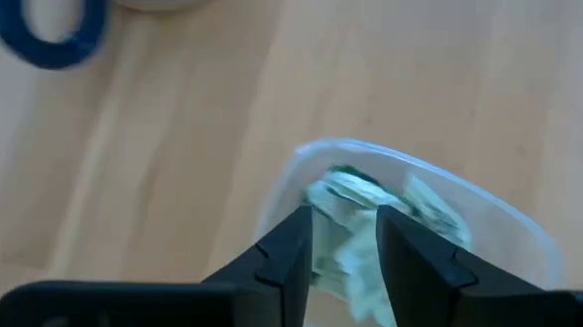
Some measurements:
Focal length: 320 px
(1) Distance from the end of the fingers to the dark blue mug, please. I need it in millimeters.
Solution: 174
